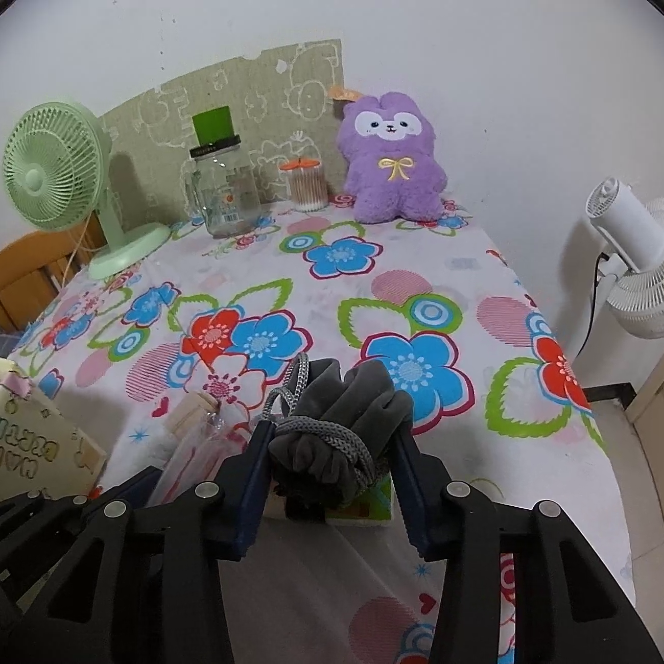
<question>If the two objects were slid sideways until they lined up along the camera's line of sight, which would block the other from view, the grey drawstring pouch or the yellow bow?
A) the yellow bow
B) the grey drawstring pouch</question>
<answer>B</answer>
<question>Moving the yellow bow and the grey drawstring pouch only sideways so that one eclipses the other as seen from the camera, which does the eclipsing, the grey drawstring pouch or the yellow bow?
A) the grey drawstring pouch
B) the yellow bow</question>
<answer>A</answer>
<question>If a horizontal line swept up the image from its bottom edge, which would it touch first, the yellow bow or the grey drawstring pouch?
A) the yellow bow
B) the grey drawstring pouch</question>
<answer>B</answer>
